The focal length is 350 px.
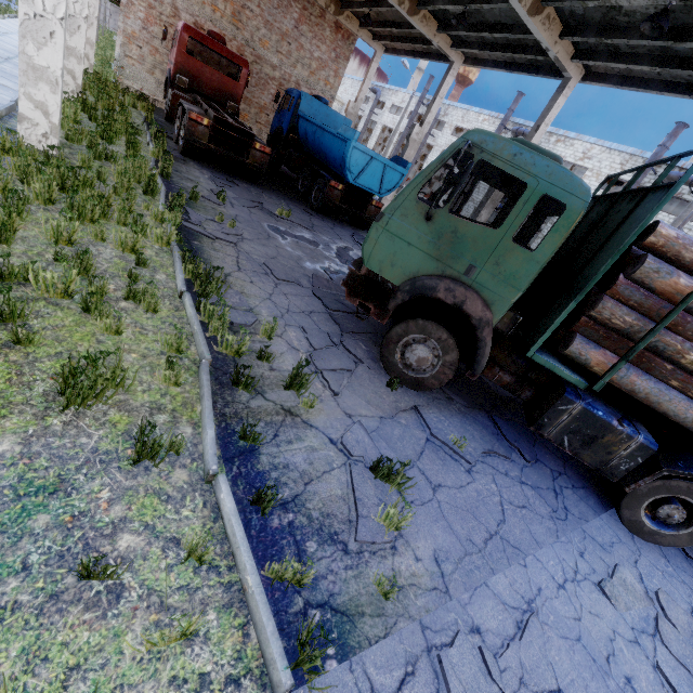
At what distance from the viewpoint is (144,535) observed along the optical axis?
2467 millimetres

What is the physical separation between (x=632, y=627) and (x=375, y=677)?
3413 millimetres

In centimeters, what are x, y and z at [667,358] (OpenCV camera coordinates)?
(401, 16, 432)

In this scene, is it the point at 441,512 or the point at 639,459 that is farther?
the point at 639,459

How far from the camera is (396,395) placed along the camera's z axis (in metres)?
5.42

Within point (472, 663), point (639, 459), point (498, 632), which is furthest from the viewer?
point (639, 459)

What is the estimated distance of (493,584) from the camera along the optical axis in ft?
11.4

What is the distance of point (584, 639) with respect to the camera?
11.3 ft

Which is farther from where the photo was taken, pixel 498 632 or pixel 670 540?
pixel 670 540

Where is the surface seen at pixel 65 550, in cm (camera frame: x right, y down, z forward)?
(-179, 130, 221)

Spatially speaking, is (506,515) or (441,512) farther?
(506,515)

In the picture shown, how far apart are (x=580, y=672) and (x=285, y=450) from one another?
3.36 meters

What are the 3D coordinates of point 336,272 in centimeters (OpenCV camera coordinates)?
(-26, -191, 891)

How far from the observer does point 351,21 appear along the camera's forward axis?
722 inches

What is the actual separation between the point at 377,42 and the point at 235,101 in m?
9.67

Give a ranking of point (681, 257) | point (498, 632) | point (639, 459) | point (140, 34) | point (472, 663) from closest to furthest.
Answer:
point (472, 663), point (498, 632), point (681, 257), point (639, 459), point (140, 34)

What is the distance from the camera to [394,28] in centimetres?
1616

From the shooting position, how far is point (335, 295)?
781cm

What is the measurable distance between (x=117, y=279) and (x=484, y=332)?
5148 millimetres

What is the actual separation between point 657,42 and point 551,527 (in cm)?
1137

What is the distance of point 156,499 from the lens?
2691 millimetres

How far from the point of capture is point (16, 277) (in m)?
3.82

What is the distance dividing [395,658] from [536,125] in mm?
15077
